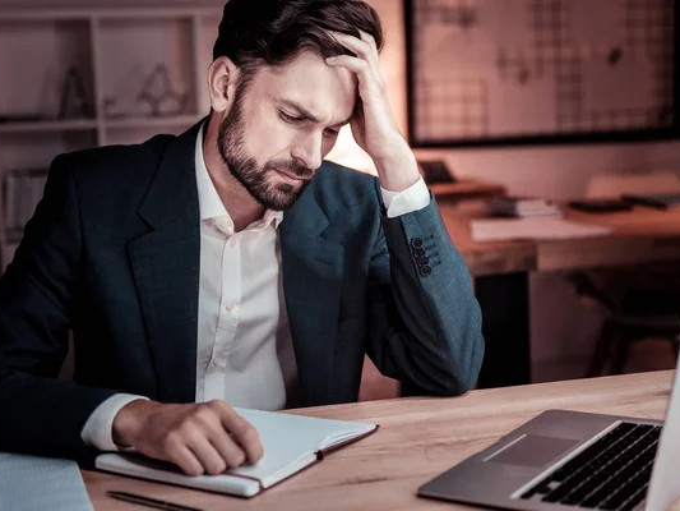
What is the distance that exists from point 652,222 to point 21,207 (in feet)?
9.16

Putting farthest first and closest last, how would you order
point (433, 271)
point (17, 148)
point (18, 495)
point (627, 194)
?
point (17, 148)
point (627, 194)
point (433, 271)
point (18, 495)

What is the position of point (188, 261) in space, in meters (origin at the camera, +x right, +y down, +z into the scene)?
(-0.25, 0.01, 1.72)

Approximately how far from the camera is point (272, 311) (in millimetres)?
1861

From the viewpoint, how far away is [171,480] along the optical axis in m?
1.21

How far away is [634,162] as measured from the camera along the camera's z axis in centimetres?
566

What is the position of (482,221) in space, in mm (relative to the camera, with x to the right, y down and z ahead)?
(479, -113, 3504)

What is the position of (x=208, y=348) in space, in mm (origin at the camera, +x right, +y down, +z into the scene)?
(-229, 161, 1821)

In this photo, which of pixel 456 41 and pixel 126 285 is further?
pixel 456 41

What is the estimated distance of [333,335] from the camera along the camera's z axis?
1814 millimetres

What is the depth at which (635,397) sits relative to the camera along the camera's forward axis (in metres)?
1.54

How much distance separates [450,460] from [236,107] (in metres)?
0.78

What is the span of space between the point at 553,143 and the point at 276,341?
12.8ft

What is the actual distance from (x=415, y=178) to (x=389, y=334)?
0.28m

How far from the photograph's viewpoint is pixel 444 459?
1286mm

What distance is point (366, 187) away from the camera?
188 cm

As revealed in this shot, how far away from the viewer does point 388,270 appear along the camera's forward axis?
186 centimetres

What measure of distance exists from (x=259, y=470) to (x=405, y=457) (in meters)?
0.19

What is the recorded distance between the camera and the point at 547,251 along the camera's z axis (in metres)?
3.06

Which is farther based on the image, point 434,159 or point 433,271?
point 434,159

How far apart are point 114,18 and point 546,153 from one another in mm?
2314

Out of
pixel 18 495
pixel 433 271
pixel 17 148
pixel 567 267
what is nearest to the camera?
pixel 18 495

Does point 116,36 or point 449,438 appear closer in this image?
point 449,438
